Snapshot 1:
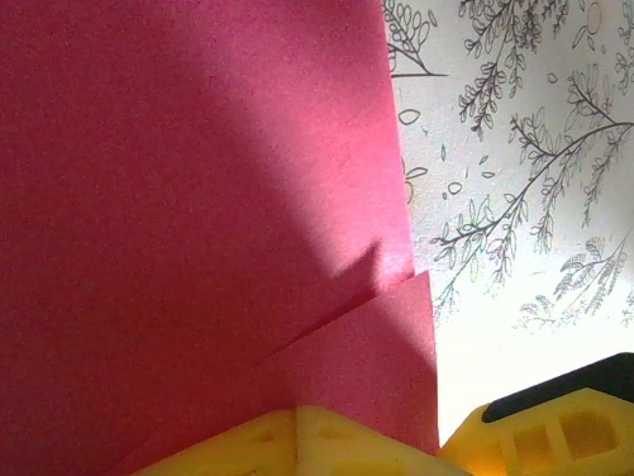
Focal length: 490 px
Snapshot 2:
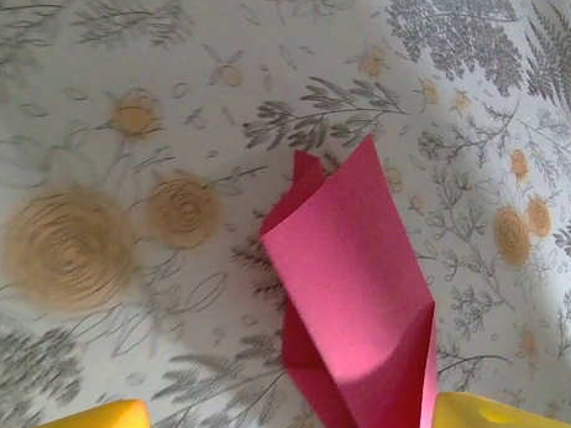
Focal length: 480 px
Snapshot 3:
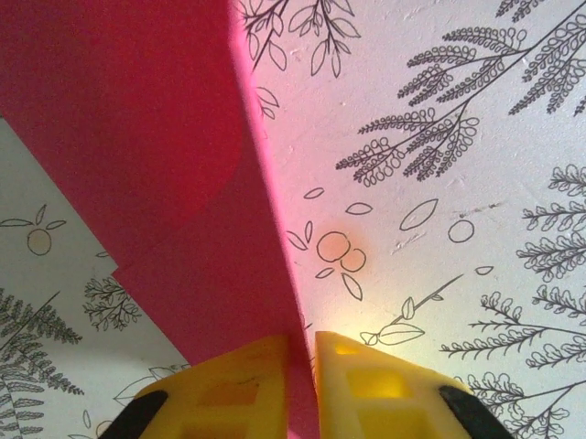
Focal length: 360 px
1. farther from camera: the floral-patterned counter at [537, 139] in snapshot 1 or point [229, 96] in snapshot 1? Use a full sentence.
Between point [229, 96] in snapshot 1 and the floral-patterned counter at [537, 139] in snapshot 1, the one that lies farther from the camera is the floral-patterned counter at [537, 139] in snapshot 1.
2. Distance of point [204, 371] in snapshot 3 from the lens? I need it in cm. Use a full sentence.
Point [204, 371] in snapshot 3 appears at a camera distance of 7.2 centimetres.
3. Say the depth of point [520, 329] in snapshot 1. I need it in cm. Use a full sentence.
Looking through the camera, point [520, 329] in snapshot 1 is about 15.2 centimetres away.
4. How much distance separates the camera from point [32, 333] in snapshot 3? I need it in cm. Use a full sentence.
From where the picture was taken, point [32, 333] in snapshot 3 is about 11.3 centimetres away.
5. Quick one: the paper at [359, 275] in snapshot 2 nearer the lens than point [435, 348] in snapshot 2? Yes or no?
yes
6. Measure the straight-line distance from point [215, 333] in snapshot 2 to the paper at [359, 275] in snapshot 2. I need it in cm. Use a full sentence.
The straight-line distance between point [215, 333] in snapshot 2 and the paper at [359, 275] in snapshot 2 is 6.2 centimetres.
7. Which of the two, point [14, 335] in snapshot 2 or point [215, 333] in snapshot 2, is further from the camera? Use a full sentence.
Between point [14, 335] in snapshot 2 and point [215, 333] in snapshot 2, the one lying at greater depth is point [215, 333] in snapshot 2.
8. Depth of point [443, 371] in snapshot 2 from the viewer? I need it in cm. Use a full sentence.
The distance from the camera to point [443, 371] in snapshot 2 is 24.2 centimetres.
